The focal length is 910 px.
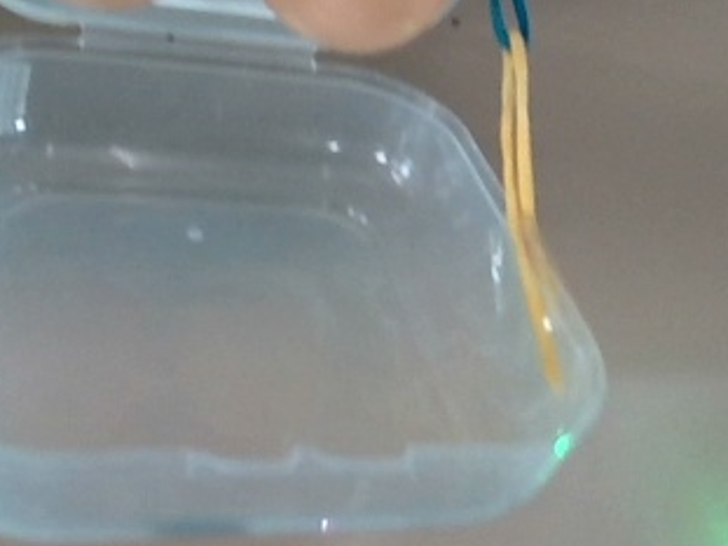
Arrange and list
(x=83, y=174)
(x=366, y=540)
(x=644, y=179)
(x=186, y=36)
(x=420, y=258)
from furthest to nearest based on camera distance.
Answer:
(x=366, y=540), (x=644, y=179), (x=420, y=258), (x=83, y=174), (x=186, y=36)

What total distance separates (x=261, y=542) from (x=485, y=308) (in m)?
0.186

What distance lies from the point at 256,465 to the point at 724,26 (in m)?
0.177

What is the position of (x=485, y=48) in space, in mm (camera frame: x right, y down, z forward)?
(31, -58, 238)

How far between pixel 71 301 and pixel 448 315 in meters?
0.110

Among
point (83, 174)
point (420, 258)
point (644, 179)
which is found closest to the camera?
point (83, 174)

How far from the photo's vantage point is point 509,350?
0.875 feet

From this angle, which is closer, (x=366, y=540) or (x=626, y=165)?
(x=626, y=165)

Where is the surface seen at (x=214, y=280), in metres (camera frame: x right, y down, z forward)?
(-0.044, 0.002, 0.263)

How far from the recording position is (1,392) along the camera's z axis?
10.18 inches

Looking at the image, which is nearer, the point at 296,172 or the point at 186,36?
the point at 186,36

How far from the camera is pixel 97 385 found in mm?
275

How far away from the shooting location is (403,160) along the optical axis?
0.250 metres

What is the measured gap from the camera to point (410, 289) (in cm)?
27.3

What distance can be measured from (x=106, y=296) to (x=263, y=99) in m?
0.076

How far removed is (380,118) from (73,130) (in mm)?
78

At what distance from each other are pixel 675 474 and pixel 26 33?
360mm

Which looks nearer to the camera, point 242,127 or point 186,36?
point 186,36

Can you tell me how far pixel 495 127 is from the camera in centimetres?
25.7

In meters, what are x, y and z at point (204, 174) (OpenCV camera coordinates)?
(-0.042, -0.026, 0.238)

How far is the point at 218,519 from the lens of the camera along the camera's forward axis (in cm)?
16.8

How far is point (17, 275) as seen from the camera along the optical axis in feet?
0.788

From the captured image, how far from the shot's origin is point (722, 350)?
0.373 meters
